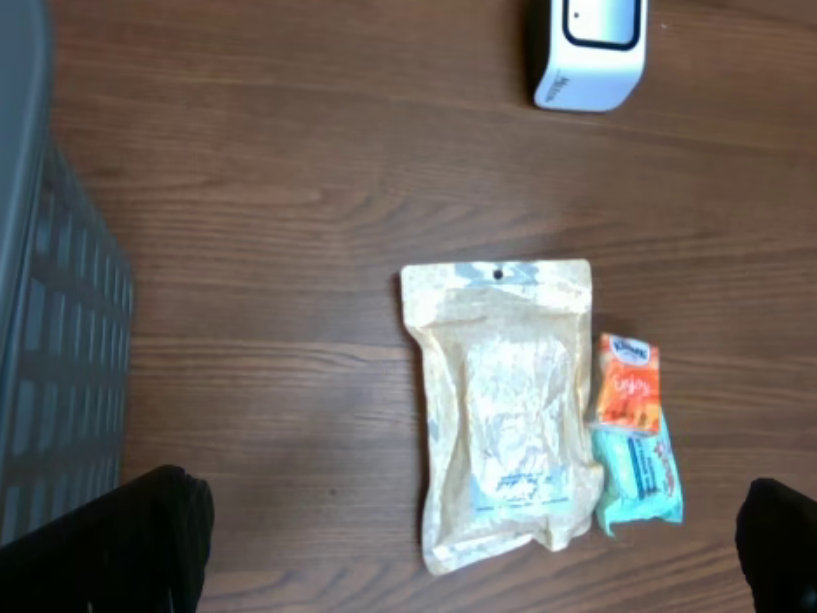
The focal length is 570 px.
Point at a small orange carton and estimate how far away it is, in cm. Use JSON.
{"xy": [627, 411], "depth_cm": 43.6}
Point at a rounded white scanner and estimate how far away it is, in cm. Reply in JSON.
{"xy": [589, 18], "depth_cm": 46.7}
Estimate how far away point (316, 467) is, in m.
0.42
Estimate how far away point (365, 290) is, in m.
0.45
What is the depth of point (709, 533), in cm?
49.3
